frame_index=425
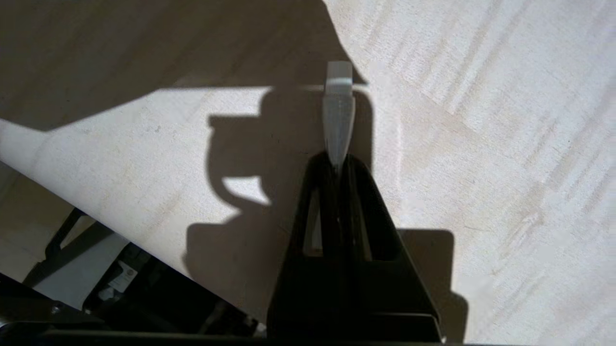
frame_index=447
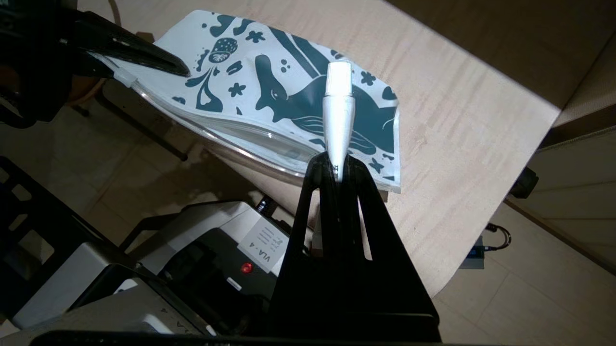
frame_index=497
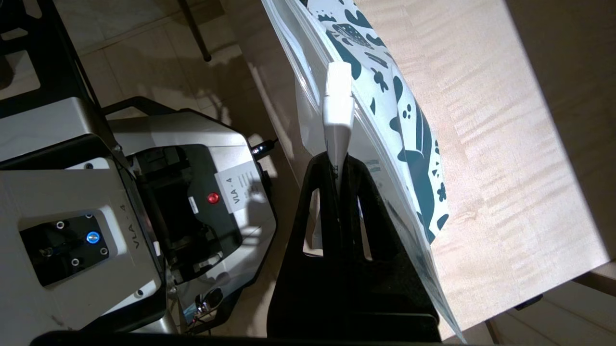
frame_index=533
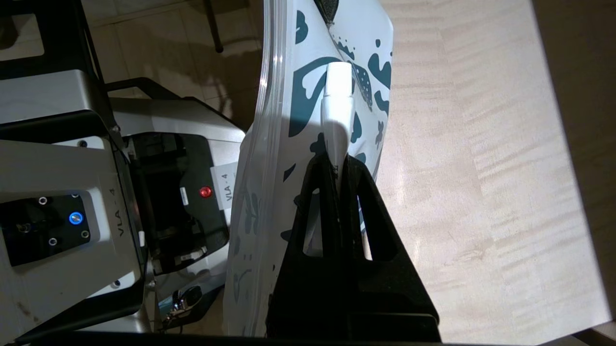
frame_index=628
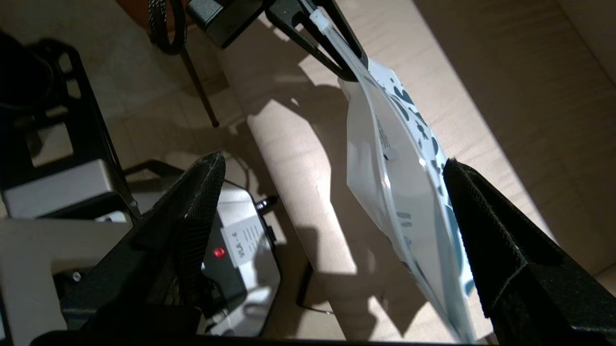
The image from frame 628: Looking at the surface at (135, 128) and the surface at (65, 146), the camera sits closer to the surface at (65, 146).
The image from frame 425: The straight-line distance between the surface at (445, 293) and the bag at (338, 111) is 95 millimetres.
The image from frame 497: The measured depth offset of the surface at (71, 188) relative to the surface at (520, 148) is 60 millimetres.
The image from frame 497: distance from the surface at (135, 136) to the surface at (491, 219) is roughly 745 millimetres
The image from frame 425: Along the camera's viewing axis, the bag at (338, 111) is 110 millimetres out.
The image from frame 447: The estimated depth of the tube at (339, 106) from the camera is 112 millimetres.
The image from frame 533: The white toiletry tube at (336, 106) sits 108 millimetres from the camera.
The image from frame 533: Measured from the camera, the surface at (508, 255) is 244 millimetres away.
